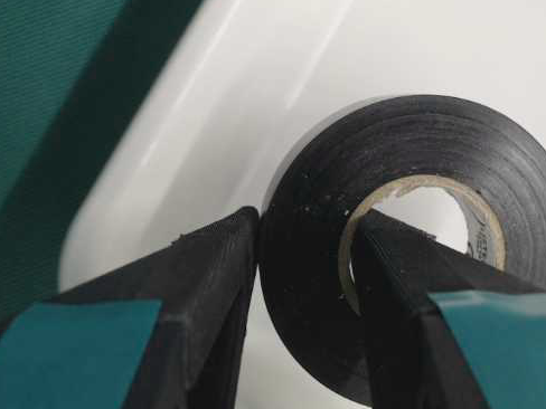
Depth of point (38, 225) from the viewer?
about 0.210 m

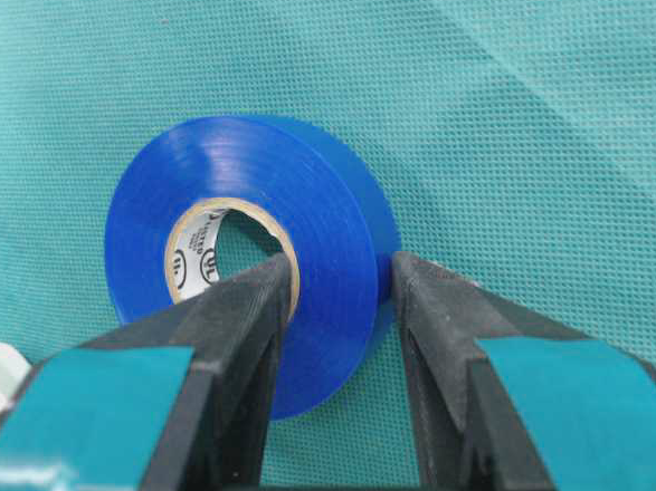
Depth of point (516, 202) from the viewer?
about 0.157 m

